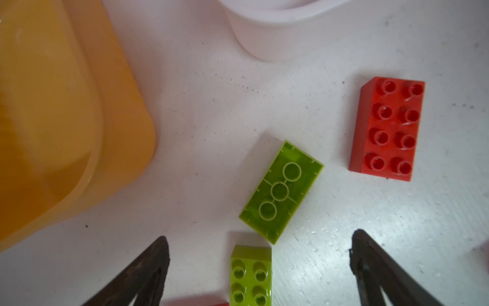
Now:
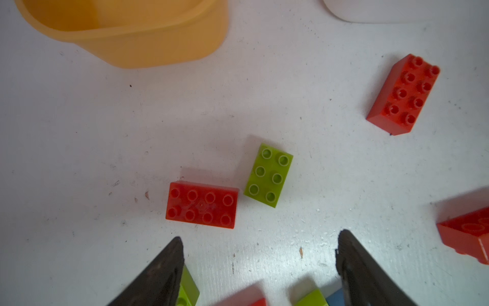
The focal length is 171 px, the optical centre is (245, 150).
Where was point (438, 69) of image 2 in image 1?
[420, 86]
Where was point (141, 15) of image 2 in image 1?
[72, 149]
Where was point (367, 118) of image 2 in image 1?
[349, 168]
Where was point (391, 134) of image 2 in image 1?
[388, 178]
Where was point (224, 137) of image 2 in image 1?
[194, 248]
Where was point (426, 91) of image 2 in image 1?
[414, 122]
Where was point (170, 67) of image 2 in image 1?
[116, 191]
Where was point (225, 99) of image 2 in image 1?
[181, 205]
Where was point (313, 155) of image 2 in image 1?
[300, 236]
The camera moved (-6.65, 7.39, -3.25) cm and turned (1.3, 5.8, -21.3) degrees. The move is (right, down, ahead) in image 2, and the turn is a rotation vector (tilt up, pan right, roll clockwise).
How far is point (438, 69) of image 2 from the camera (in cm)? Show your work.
Same point in image 1: (420, 86)
Lens distortion: small, but non-square pixels can throw off triangulation
Depth by eye ≈ 15.7 cm
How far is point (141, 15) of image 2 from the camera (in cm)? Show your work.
Same point in image 1: (72, 149)
Lens distortion: small, but non-square pixels can throw off triangulation
Depth by eye ≈ 18.8 cm
